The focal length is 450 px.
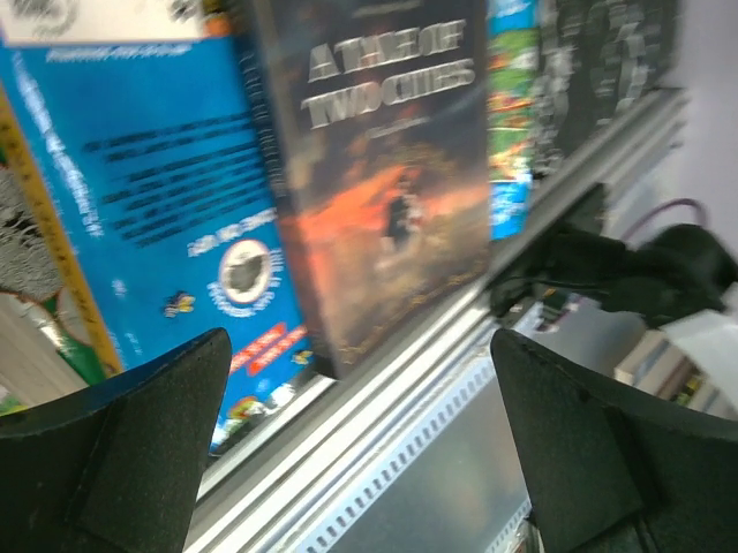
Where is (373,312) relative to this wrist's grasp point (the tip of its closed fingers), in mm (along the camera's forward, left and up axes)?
(112, -3, 1)

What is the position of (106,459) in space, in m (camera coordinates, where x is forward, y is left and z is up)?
(0.078, 0.046, -0.031)

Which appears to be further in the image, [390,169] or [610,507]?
[390,169]

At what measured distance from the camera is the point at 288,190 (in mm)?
200

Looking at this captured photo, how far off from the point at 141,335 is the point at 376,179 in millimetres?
132

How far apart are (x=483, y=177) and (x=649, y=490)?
242 millimetres

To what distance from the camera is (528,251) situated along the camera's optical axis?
1.433 feet

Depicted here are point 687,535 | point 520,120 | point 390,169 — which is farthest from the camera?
point 520,120

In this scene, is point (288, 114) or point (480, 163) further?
point (480, 163)

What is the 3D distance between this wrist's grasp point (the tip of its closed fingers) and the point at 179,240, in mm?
84

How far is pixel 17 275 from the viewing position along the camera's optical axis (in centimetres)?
16.4

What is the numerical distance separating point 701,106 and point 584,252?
33.5 cm

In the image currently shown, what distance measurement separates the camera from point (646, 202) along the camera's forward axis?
0.60 m

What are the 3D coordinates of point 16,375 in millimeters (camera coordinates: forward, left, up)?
(160, 128, -34)

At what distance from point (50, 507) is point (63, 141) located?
11.5cm

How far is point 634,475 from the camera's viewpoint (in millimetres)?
73

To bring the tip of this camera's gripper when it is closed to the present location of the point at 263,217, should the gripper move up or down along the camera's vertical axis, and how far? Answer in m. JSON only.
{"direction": "up", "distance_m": 0.049}

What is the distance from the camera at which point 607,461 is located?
0.08m

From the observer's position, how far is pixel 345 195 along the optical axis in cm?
22.1

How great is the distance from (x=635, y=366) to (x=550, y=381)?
0.67 m

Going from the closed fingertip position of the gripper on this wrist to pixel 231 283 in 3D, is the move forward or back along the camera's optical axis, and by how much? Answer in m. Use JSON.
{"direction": "forward", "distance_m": 0.049}

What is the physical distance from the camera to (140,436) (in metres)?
0.09

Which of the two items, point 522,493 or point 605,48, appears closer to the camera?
point 605,48

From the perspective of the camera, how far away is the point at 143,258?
0.16 meters

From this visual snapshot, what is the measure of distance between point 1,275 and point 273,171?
0.11 meters

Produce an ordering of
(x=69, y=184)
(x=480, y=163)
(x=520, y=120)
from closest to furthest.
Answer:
(x=69, y=184), (x=480, y=163), (x=520, y=120)

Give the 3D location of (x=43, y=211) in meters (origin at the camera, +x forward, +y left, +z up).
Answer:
(0.142, 0.105, 0.022)
